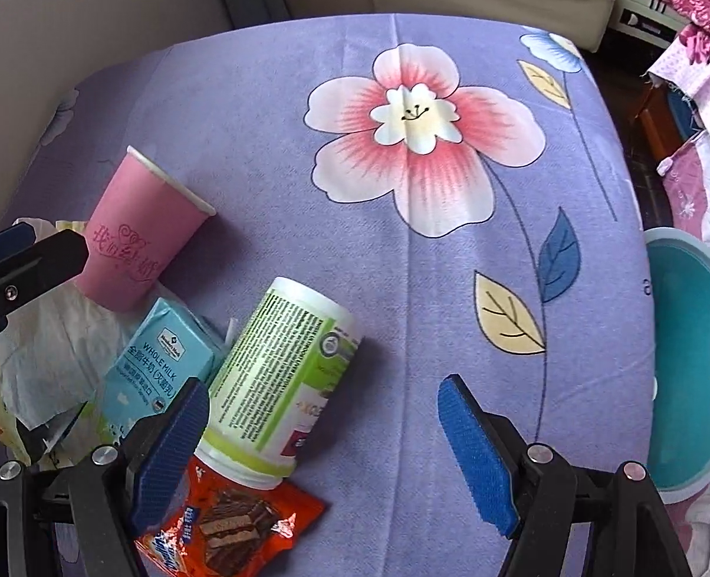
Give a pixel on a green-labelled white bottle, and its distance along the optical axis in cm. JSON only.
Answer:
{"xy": [282, 374], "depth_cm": 14.1}

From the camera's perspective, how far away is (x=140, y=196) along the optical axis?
0.541 feet

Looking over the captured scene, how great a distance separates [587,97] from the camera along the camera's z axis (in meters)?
0.217

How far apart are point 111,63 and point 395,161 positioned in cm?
55.5

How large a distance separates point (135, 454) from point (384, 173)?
0.657 ft

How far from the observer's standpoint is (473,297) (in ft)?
0.618

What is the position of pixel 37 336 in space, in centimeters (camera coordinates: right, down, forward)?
(-18.6, 2.9, 15.1)

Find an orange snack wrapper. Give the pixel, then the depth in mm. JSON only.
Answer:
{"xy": [229, 528], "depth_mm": 142}

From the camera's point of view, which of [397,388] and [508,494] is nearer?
[508,494]

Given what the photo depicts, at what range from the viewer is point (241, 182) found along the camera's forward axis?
231 millimetres

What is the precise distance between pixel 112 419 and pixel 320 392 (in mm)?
119

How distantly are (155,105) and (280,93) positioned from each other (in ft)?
0.434

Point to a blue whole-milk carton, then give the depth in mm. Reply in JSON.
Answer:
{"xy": [158, 363], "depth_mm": 163}

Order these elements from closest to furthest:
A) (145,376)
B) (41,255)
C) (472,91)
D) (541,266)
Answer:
1. (41,255)
2. (145,376)
3. (541,266)
4. (472,91)

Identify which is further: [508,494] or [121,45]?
[121,45]

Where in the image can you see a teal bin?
(694, 363)

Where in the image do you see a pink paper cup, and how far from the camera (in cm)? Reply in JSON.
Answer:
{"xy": [135, 239], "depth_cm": 17.1}

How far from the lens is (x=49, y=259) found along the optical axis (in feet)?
0.324

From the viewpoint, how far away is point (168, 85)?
279 millimetres

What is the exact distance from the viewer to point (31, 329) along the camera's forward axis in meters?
0.150

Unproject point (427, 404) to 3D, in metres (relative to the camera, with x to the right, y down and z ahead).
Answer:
(0.037, 0.059, 0.176)

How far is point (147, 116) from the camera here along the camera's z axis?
270mm
